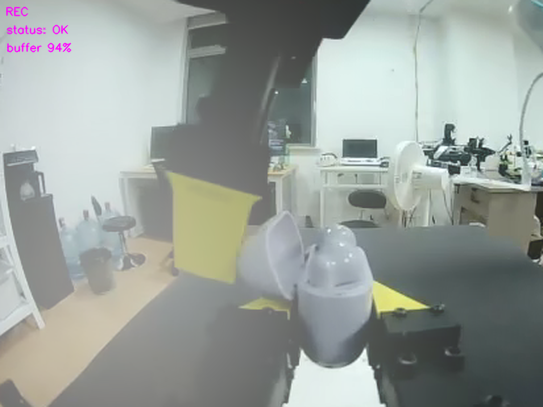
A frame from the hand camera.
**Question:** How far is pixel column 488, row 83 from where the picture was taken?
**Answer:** About 6.4 ft

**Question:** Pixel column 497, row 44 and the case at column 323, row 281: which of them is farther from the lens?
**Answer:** Pixel column 497, row 44

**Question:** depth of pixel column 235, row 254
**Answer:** About 0.3 ft

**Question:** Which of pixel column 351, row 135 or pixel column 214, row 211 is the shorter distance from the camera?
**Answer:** Pixel column 214, row 211

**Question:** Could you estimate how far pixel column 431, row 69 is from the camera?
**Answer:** About 7.3 ft

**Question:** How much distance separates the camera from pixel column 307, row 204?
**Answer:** About 8.9 ft

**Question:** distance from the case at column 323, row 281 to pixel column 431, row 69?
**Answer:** About 9.8 ft

